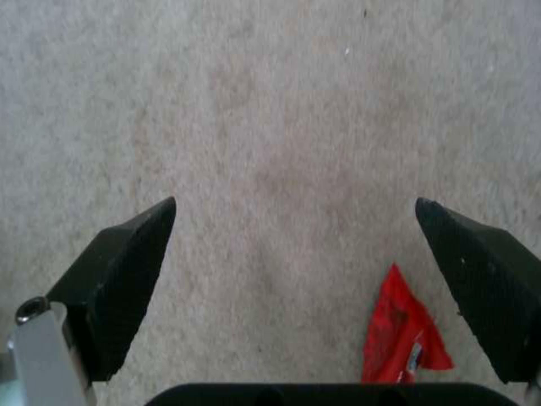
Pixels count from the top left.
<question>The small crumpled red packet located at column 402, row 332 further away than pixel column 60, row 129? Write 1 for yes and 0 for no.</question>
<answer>0</answer>
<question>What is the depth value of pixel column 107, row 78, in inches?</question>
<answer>9.2 in</answer>
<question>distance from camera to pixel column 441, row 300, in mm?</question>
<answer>191 mm</answer>
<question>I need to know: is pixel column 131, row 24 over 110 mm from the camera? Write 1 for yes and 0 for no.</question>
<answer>1</answer>
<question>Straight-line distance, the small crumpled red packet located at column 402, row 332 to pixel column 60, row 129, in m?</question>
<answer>0.293 m</answer>
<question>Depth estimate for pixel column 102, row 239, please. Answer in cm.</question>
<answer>8.7 cm</answer>
